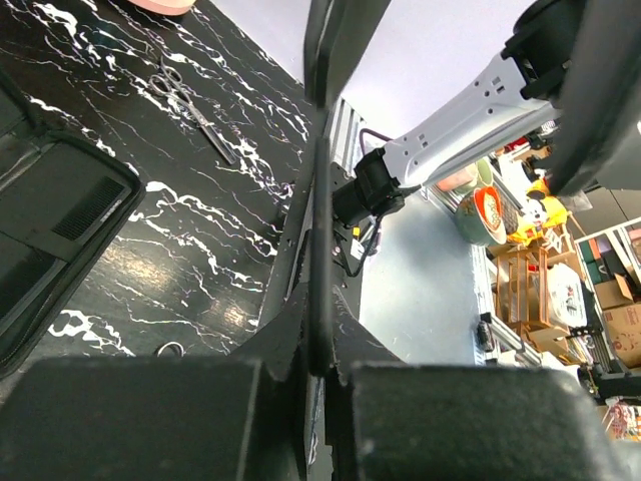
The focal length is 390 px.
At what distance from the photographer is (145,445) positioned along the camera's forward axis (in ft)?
0.10

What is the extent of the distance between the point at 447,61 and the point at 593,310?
114.23 inches

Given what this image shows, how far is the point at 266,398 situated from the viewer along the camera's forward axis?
0.04 m

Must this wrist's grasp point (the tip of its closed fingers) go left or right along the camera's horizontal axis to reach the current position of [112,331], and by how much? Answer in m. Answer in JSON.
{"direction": "left", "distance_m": 0.185}

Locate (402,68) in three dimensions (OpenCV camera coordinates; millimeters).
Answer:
(160, -349, 773)

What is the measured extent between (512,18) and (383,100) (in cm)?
27.2

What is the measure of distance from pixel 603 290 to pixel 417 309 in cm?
322.2

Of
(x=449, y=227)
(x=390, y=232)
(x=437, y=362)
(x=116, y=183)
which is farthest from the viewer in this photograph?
(x=449, y=227)

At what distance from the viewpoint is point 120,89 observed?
454 millimetres

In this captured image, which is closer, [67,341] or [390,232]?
[67,341]

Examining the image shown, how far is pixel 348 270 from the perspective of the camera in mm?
601

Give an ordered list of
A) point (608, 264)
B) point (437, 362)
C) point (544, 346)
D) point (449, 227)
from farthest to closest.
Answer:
point (608, 264)
point (544, 346)
point (449, 227)
point (437, 362)

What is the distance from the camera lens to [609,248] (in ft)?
10.71

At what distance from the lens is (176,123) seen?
49.3cm

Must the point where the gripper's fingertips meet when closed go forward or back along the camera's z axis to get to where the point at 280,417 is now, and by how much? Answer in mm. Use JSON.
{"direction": "back", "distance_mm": 98}

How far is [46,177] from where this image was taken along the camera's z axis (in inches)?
13.72

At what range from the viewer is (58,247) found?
32.7 centimetres

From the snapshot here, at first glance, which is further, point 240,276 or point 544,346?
point 544,346

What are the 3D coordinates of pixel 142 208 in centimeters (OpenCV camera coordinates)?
(-19.1, -3.7, 41.4)

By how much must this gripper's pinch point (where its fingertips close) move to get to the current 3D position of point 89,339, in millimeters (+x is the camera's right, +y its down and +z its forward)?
(-197, 62, 183)

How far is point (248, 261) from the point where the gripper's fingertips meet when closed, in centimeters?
35.0

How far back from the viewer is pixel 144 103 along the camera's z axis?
0.47 meters

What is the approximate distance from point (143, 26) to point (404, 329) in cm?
59.3

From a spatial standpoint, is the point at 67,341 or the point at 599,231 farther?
the point at 599,231

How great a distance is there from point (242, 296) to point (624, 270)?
12.114 feet

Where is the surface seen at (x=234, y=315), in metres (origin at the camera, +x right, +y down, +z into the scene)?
(-0.099, 0.081, 0.443)

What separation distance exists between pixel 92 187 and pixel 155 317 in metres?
0.14
